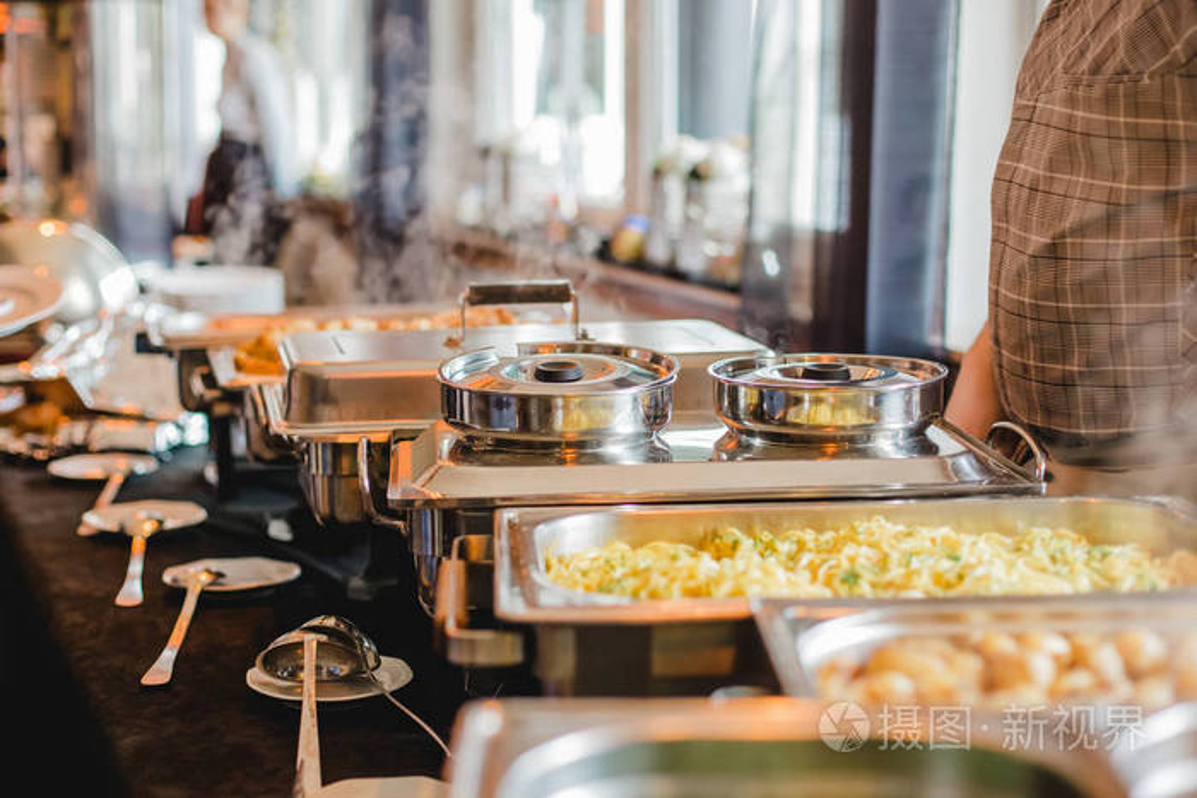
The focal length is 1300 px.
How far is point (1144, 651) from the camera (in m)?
0.913
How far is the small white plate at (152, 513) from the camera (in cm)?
216.3
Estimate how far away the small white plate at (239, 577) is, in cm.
182.3
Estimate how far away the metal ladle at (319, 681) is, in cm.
140.3
